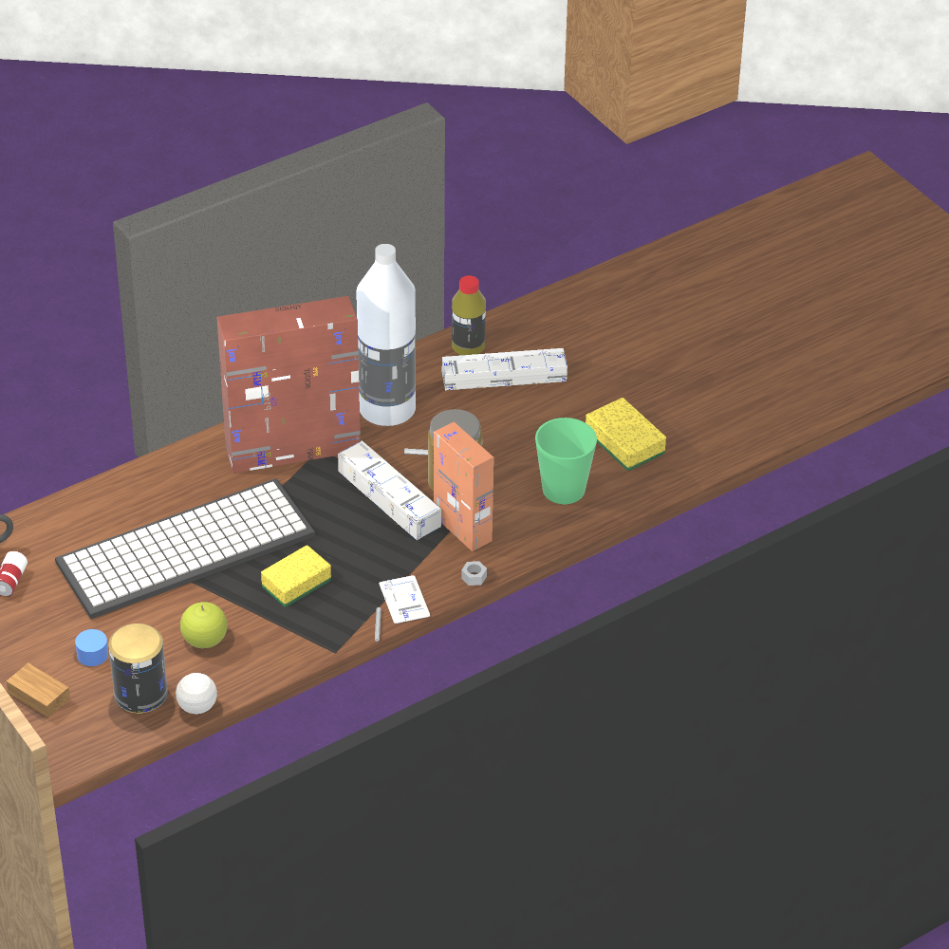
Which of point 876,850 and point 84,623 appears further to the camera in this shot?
point 876,850

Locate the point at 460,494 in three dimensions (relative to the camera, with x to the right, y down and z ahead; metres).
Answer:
(-0.020, 0.030, 4.155)

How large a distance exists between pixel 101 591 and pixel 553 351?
839mm

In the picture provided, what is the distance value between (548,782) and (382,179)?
6.372 feet

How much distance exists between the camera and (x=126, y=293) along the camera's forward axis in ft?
17.699

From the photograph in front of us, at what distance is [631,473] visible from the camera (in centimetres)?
433.1

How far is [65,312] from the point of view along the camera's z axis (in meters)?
6.034

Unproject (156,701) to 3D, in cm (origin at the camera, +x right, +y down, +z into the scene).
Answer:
(-44.1, 31.4, 396.0)

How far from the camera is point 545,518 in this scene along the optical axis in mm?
4257

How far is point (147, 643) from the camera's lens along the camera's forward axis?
3913 millimetres

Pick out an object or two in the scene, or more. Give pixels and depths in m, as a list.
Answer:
- cylinder [91, 647]: 4.017 m

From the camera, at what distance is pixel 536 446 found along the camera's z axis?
4.230 m

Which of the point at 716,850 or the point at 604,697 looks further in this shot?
the point at 716,850

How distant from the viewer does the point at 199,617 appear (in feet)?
13.188

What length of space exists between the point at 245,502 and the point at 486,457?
395 mm

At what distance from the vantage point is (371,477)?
425.9 cm

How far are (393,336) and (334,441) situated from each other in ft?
0.617

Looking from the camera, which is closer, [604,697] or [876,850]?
[604,697]
